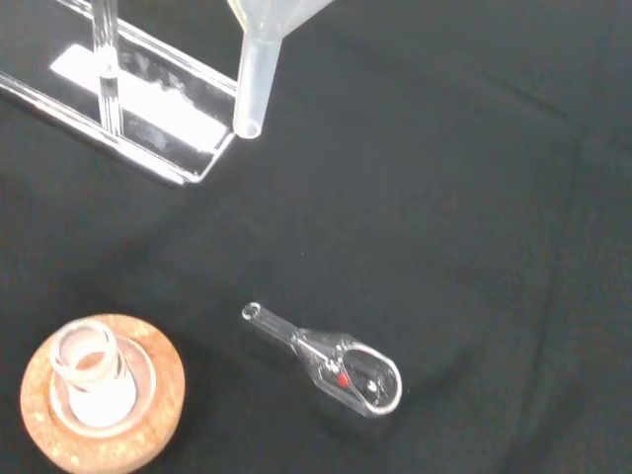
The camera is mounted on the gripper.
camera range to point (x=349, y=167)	0.461 metres.
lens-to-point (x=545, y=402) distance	0.404 metres.
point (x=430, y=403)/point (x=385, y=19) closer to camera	Point (x=430, y=403).
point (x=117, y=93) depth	0.437 metres.
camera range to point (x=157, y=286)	0.374 metres.
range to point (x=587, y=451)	0.395 metres.
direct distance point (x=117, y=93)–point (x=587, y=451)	0.403 metres.
